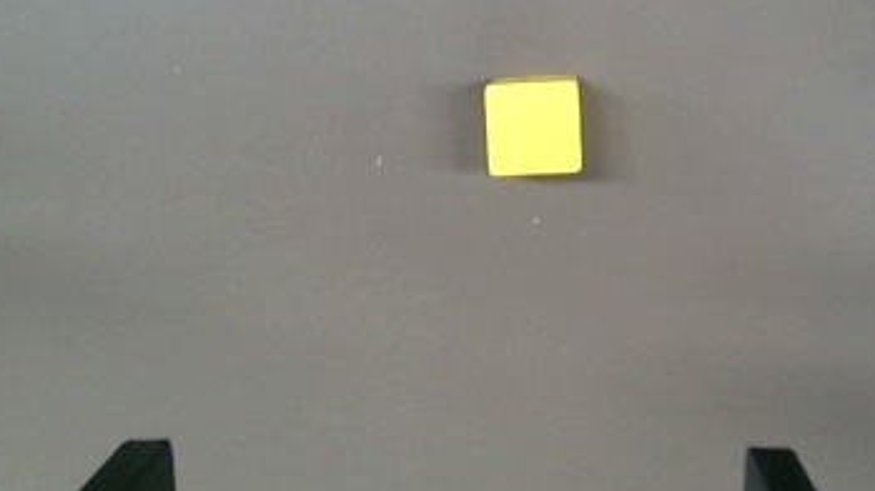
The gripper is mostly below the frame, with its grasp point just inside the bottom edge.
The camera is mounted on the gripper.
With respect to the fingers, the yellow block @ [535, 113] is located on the right.
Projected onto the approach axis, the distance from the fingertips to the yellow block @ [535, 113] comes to 0.354 meters.
